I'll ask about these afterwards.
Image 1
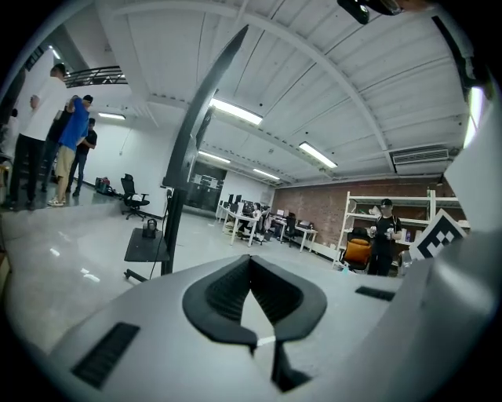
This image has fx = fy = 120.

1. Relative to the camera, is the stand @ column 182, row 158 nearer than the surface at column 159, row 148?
yep
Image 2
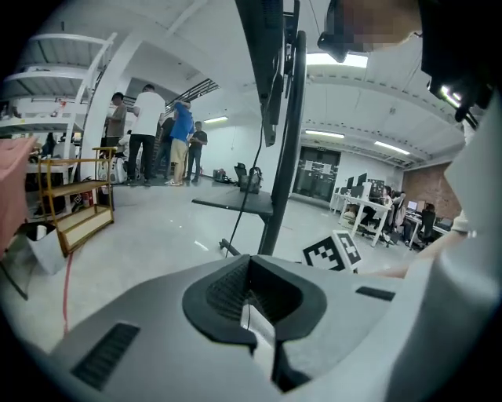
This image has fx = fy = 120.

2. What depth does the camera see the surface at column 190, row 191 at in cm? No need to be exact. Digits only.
225
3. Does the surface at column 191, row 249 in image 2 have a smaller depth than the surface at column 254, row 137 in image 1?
yep
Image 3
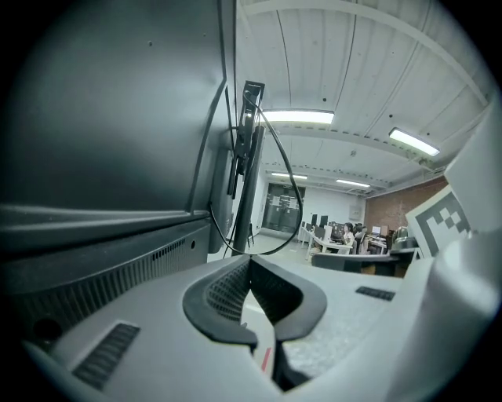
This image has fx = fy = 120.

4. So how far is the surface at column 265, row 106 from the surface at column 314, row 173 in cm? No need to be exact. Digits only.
302
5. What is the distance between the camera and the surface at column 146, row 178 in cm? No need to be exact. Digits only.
9
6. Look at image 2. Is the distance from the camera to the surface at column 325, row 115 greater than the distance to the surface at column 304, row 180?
nope
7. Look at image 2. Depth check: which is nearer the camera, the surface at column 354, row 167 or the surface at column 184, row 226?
surface at column 184, row 226
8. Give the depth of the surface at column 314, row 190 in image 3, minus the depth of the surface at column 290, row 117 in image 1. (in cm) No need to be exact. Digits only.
273
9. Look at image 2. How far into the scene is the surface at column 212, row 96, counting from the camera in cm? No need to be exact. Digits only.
294
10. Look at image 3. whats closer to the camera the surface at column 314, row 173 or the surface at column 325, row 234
surface at column 325, row 234
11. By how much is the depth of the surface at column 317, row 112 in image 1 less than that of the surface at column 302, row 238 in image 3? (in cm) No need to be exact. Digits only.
323
